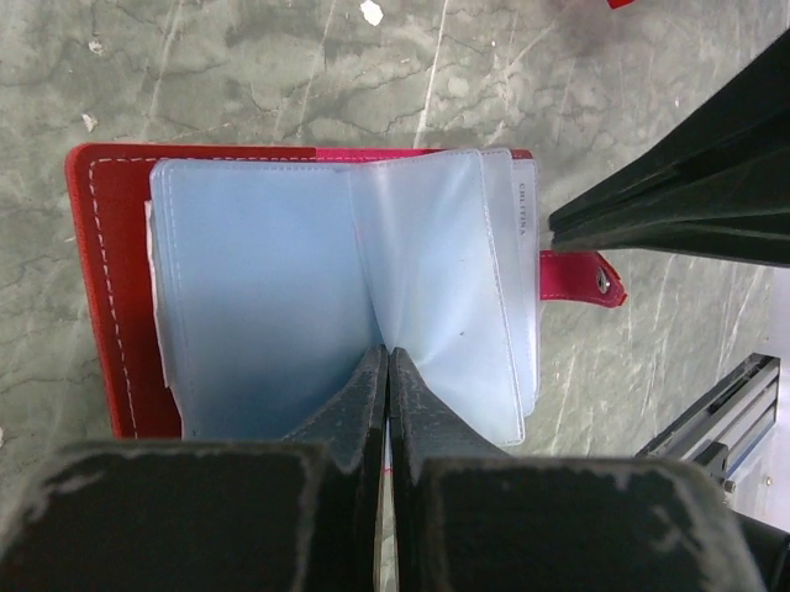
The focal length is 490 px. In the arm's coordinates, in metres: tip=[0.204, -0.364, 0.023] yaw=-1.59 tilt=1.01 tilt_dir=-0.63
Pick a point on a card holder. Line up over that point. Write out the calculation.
Card holder: pixel (294, 268)
Where the gripper would land: (376, 354)
Error right in the image ≈ -0.038 m
Error up in the image ≈ 0.029 m
Image right, in the arm's axes = (cos(yaw), sin(yaw)) = (cos(-1.59), sin(-1.59)) = (-0.019, -1.000)
Image up, in the arm's axes = (-sin(yaw), cos(yaw)) = (1.000, -0.019)
Move = error right × image right + error up × image up = -0.038 × (-0.019, -1.000) + 0.029 × (1.000, -0.019) = (0.030, 0.037) m
New position = tip + move = (0.204, -0.364) + (0.030, 0.037) = (0.234, -0.327) m
Length of the move = √(0.030² + 0.037²) = 0.048 m
Lined up to begin with (within 0.02 m)? 0.048 ≥ 0.02, so no
